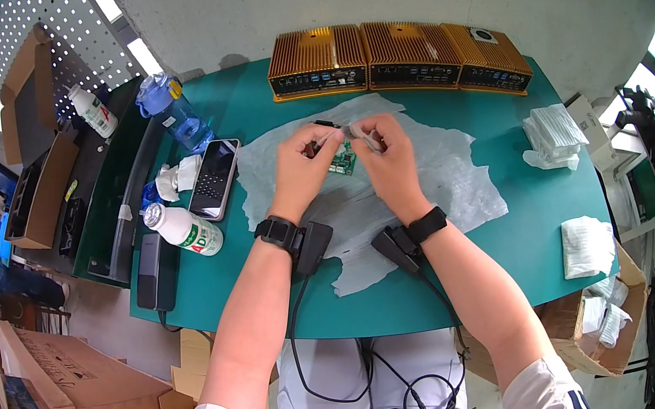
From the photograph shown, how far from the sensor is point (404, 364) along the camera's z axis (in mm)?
446

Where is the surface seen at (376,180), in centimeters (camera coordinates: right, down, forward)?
(6.1, -3.0, 31.8)

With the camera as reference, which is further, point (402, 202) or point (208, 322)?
point (208, 322)

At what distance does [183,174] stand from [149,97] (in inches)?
6.53

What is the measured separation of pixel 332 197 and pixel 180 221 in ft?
0.724

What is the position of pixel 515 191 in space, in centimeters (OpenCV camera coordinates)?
(31.2, -2.4, 34.7)

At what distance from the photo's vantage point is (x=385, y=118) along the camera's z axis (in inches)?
12.68

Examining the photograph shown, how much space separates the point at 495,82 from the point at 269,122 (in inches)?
18.58

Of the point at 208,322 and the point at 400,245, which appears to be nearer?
the point at 400,245

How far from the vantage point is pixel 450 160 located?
376 millimetres

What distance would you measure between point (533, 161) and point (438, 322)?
0.318m

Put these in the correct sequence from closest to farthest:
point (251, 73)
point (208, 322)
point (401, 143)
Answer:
point (401, 143), point (208, 322), point (251, 73)

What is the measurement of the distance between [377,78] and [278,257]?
0.369 metres

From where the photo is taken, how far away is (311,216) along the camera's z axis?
0.379 metres

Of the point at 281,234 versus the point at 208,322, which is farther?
the point at 208,322

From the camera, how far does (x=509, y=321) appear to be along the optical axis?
228 millimetres

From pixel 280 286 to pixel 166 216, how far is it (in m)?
0.167

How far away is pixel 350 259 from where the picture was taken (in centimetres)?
34.4

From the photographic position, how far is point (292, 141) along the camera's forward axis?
0.327 m

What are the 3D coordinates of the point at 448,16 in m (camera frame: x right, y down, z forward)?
(0.275, -0.432, 0.427)

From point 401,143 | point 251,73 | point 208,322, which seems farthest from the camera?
point 251,73

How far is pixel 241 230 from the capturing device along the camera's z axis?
384 millimetres

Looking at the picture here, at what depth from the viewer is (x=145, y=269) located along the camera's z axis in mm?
337
